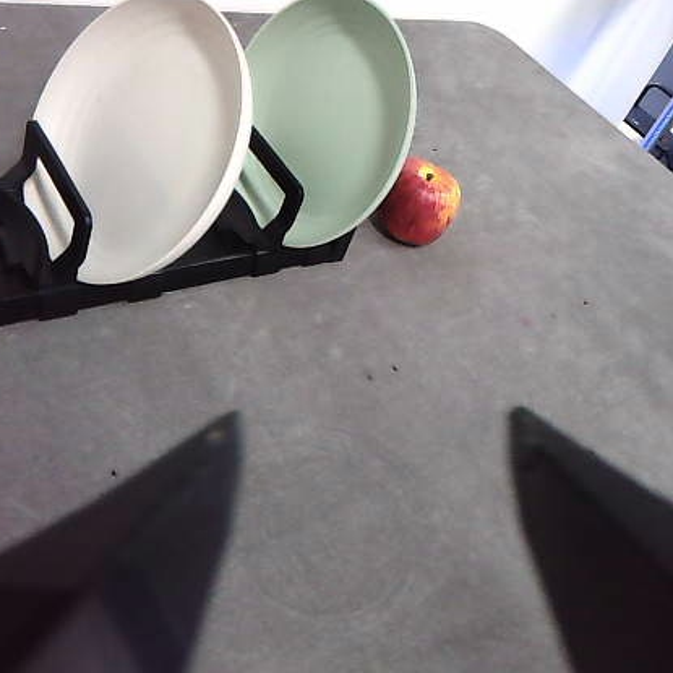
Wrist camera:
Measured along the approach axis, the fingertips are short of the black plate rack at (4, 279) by 34 cm.
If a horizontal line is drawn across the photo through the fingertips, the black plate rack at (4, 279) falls above it.
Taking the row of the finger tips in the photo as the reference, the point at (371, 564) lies below it.
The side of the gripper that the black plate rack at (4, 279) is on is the left.
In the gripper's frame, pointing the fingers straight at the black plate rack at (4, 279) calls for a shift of 24 cm left and 9 cm down.
